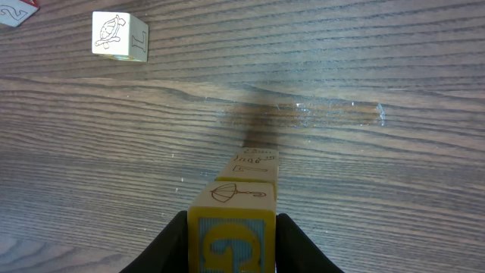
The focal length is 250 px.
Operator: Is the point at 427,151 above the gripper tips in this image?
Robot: Yes.
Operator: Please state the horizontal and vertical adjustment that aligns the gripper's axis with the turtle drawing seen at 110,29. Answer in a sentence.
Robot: That's 9.7 cm to the left and 6.8 cm up.
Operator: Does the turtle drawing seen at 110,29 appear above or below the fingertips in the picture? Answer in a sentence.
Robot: The turtle drawing seen at 110,29 appears above the fingertips in the picture.
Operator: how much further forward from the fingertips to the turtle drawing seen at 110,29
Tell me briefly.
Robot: 12.4 cm along the approach axis.
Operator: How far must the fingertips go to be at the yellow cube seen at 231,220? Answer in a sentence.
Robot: It's 1.4 cm.
